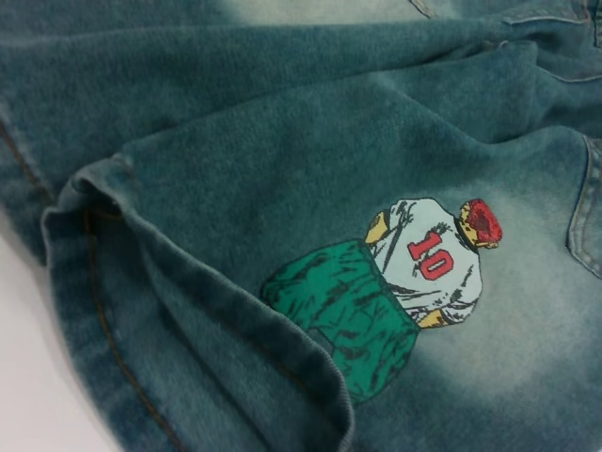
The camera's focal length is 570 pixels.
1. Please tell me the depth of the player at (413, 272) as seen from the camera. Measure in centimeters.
25.2 centimeters.
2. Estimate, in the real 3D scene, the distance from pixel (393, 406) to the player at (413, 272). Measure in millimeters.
approx 60 millimeters
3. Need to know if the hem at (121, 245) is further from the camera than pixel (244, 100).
no
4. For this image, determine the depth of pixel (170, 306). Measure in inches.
The depth is 7.4 inches.
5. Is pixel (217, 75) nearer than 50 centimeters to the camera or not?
yes
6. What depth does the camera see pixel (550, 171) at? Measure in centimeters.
It's roughly 30.6 centimeters from the lens.
